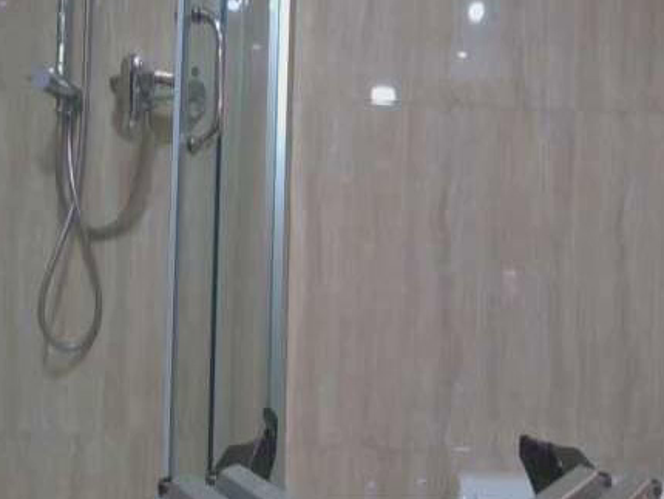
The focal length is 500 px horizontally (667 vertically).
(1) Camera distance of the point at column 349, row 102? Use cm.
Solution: about 111.4 cm
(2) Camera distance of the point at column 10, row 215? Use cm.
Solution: about 113.4 cm
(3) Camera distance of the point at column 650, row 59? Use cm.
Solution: about 106.3 cm
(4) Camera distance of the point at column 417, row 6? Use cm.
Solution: about 111.4 cm
